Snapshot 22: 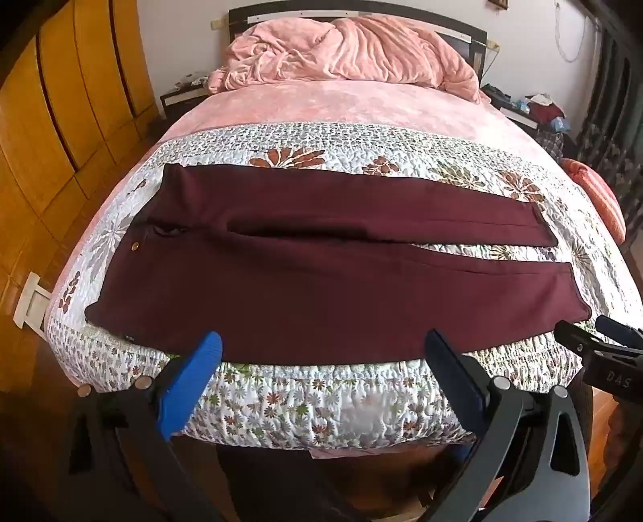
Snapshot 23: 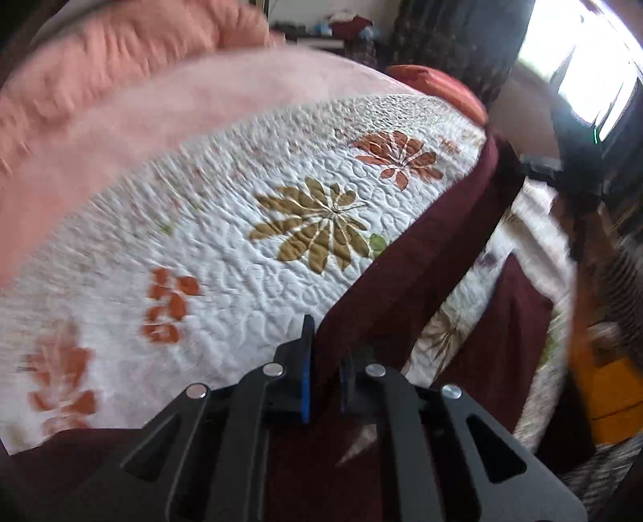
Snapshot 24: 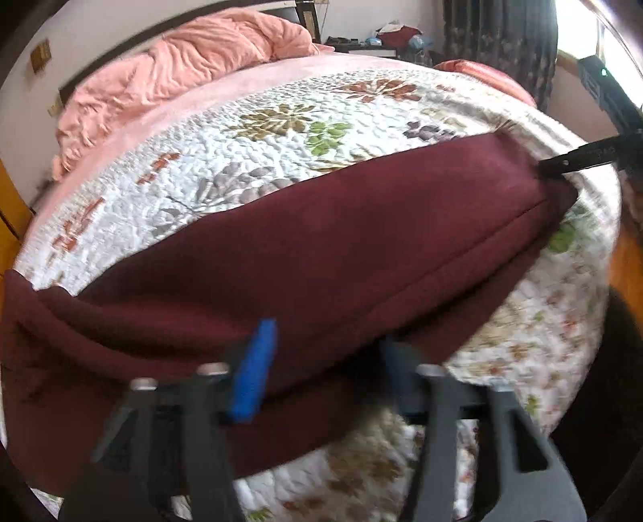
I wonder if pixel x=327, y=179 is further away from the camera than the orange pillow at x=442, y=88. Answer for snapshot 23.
Nope

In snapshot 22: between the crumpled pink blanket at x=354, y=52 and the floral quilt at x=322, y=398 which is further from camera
The crumpled pink blanket

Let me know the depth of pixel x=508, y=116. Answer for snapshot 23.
159.2 centimetres

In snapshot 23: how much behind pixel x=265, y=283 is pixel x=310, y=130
16.5 centimetres

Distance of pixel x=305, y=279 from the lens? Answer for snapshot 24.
12.9 centimetres

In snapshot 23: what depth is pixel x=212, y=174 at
31.2 centimetres

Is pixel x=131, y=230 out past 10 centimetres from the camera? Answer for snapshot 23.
Yep

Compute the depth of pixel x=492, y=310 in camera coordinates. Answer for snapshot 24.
13.4 centimetres

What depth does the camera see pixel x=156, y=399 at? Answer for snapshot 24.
5.5 centimetres

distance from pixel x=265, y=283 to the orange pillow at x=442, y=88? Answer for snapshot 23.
142.4 centimetres

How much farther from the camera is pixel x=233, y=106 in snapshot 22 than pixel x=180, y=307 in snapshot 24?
66.7 centimetres

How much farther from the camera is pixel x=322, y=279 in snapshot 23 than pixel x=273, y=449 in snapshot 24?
16.0 centimetres

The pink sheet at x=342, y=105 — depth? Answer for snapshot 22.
74.0 centimetres

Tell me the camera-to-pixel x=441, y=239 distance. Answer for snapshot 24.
13.7 centimetres

